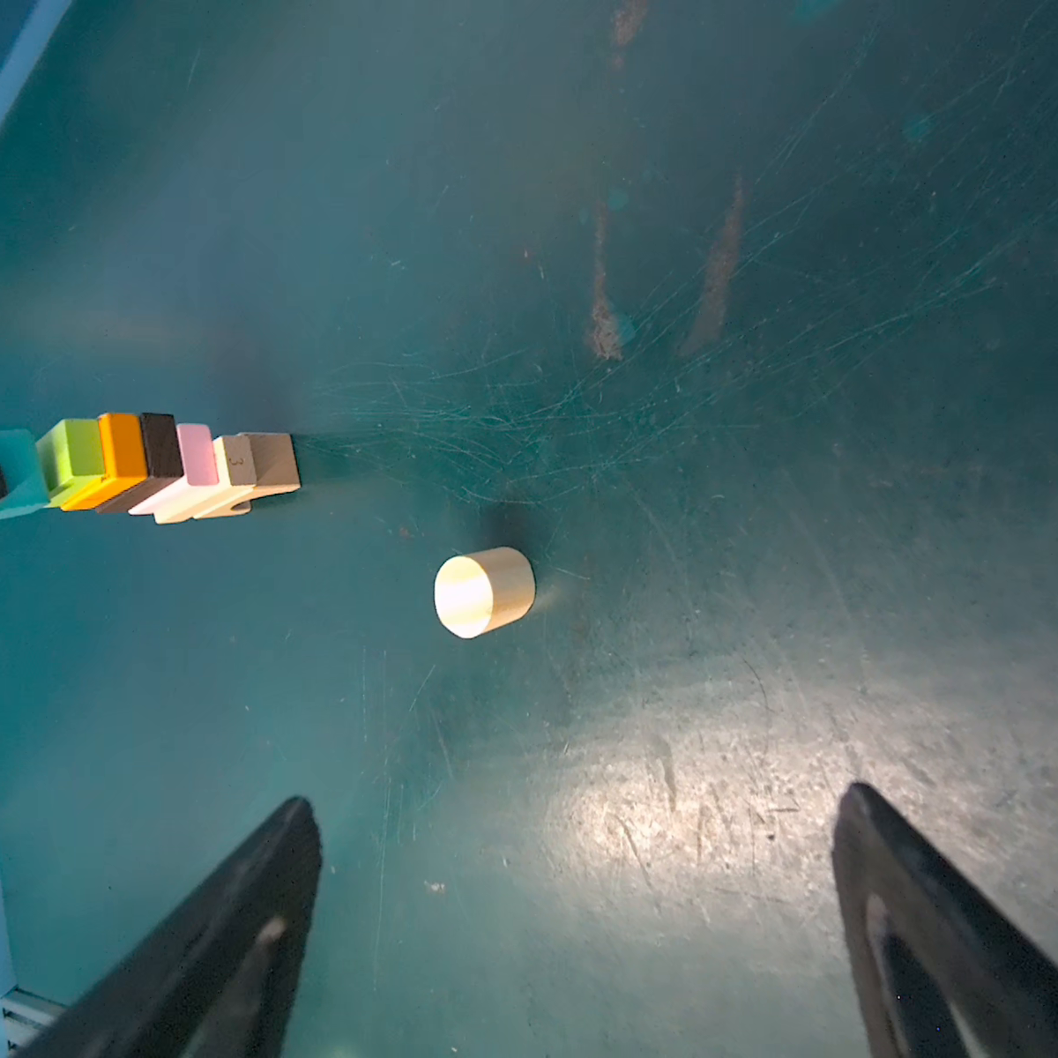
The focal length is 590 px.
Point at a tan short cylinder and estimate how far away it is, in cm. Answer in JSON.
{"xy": [481, 592], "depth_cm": 23.1}
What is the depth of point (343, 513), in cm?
31.4
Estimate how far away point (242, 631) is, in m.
0.366
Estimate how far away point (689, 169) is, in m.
0.212
